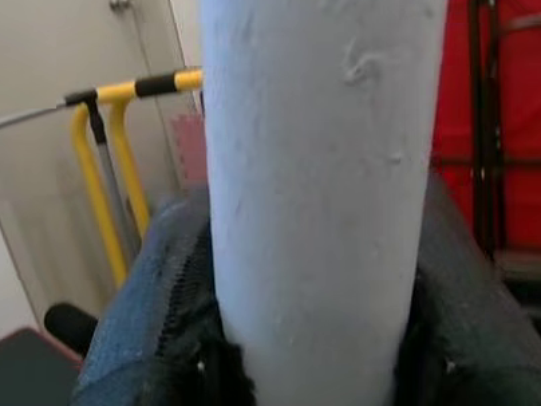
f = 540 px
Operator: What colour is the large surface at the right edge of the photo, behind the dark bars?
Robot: Red
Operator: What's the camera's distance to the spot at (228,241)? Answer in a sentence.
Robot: The estimated depth of the spot at (228,241) from the camera is 6.0 cm.
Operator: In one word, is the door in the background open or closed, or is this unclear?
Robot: Unclear
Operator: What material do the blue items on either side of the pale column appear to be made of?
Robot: Denim-like fabric
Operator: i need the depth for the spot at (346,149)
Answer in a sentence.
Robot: Relative to the camera, the spot at (346,149) sits at a depth of 5.6 cm.
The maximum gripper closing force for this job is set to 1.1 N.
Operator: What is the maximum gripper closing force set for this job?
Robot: The maximum gripper closing force is set to 1.1 N.
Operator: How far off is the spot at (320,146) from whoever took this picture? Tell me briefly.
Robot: The spot at (320,146) is at a depth of 5.6 cm.
